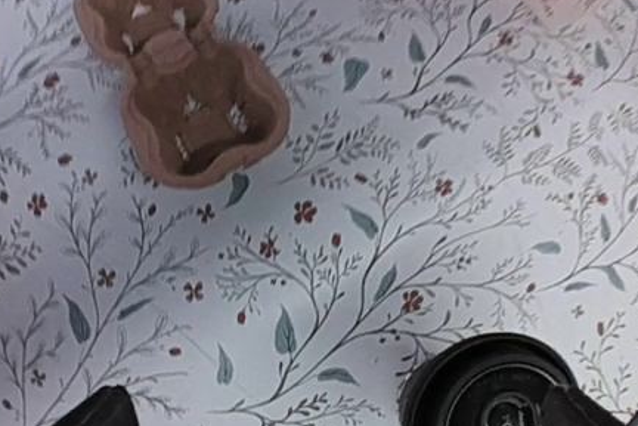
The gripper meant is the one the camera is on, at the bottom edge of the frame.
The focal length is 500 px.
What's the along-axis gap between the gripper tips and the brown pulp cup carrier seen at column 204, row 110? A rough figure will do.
Approx. 28 centimetres

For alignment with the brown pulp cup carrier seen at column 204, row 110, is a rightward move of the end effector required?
No

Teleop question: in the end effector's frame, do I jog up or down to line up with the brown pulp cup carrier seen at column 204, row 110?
Down

